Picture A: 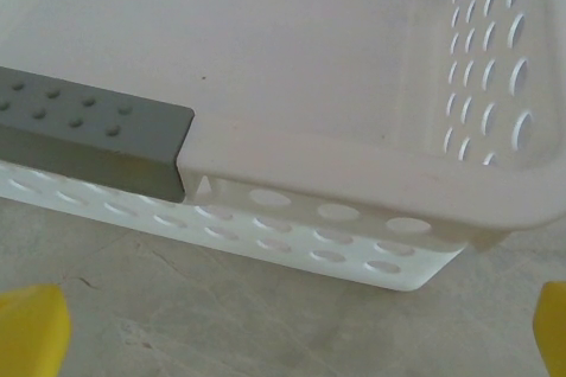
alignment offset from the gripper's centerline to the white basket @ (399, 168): right 1.5 cm, then up 3.7 cm
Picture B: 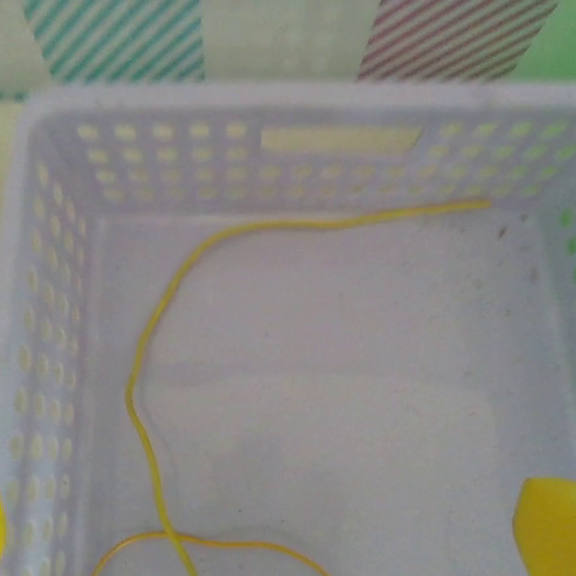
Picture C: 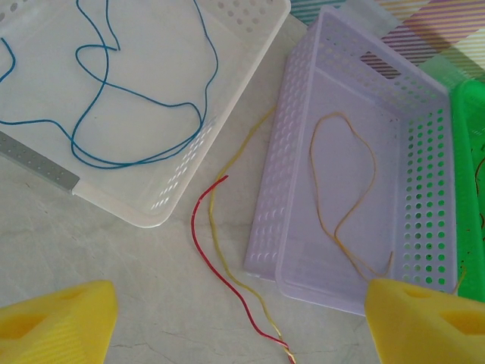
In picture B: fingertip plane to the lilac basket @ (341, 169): 17.6 cm
